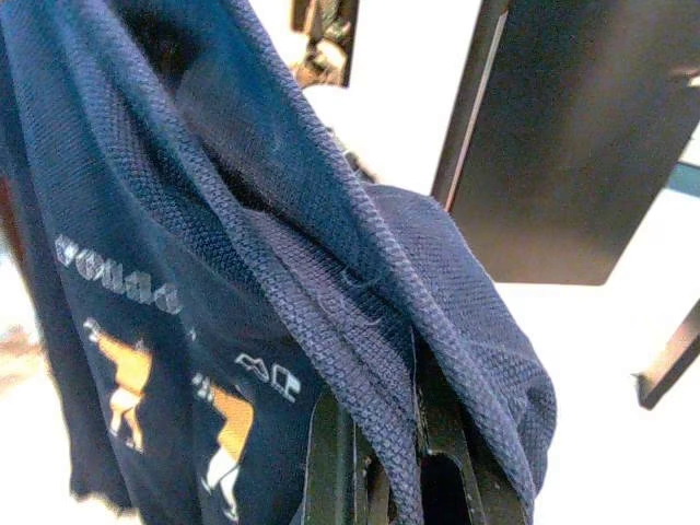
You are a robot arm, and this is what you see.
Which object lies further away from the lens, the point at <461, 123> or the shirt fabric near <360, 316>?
the point at <461, 123>

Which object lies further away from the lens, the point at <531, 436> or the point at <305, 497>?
the point at <531, 436>

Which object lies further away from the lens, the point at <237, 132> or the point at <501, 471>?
the point at <237, 132>

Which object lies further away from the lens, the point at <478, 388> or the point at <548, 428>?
the point at <548, 428>

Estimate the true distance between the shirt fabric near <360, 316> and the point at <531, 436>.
Looks like 52 mm.

